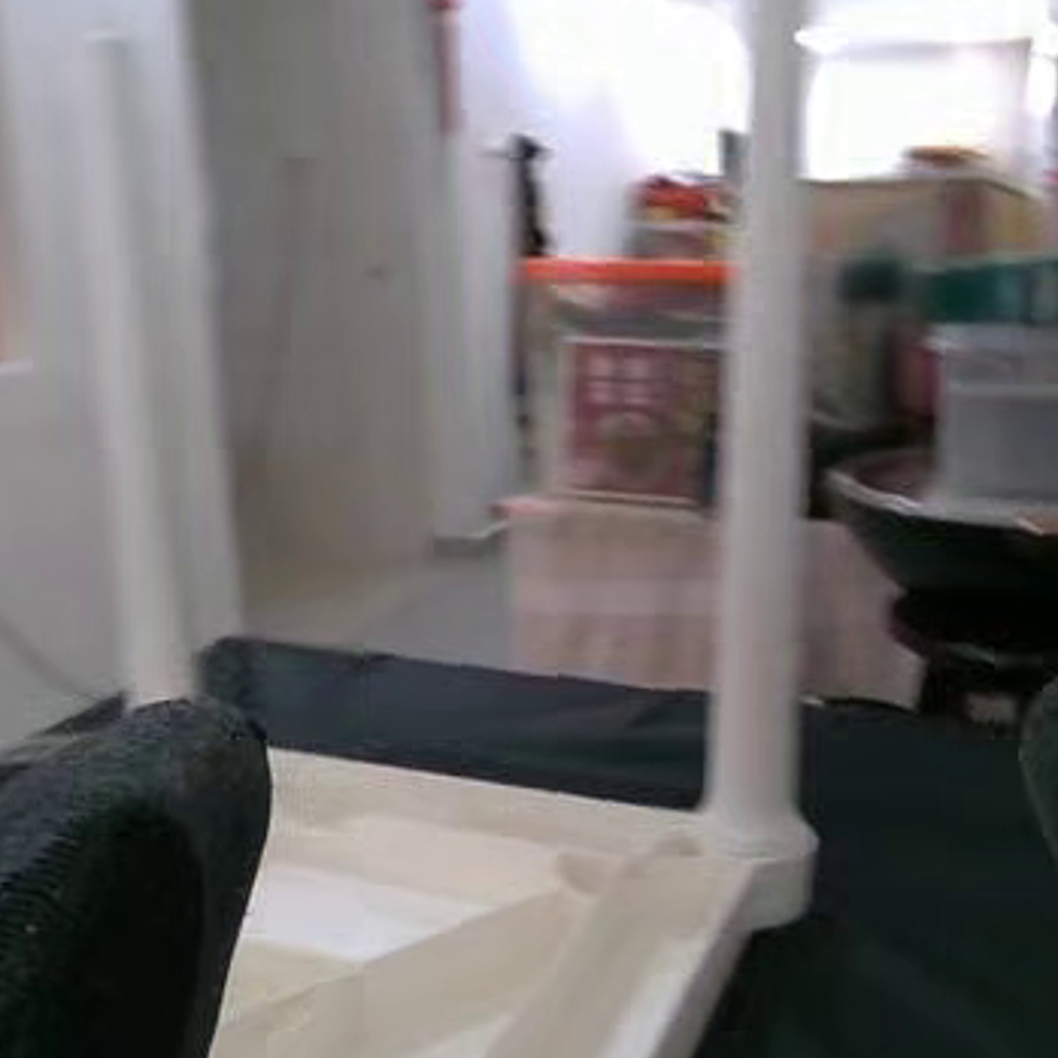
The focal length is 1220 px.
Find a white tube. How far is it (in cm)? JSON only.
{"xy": [750, 820], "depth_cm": 53.7}
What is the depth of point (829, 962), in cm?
51.0
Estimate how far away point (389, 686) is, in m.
0.842
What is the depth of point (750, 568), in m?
0.509
